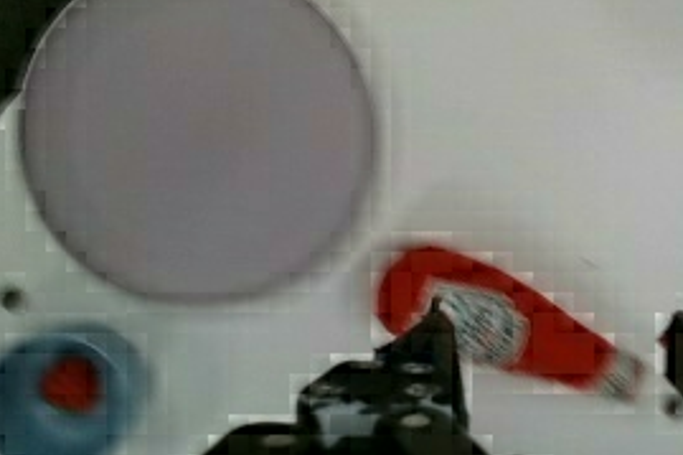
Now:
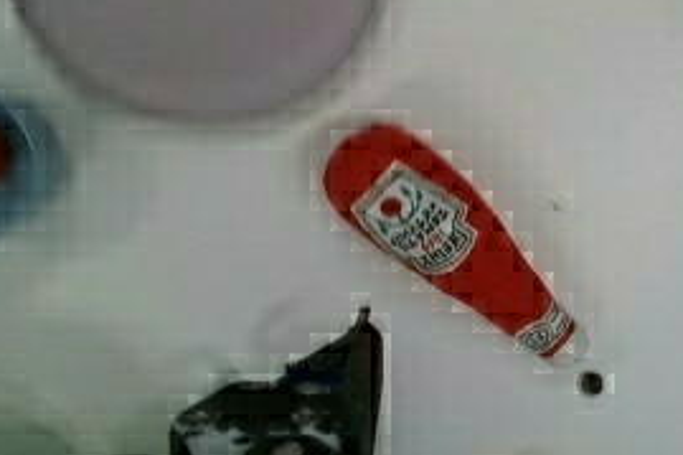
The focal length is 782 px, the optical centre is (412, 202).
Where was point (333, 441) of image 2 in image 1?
on the gripper
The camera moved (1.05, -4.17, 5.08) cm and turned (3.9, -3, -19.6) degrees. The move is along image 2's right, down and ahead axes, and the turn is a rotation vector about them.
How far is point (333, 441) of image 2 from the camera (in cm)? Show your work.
In image 1: it moves with the camera, so can't triangulate
Estimated depth ≈ 10.9 cm
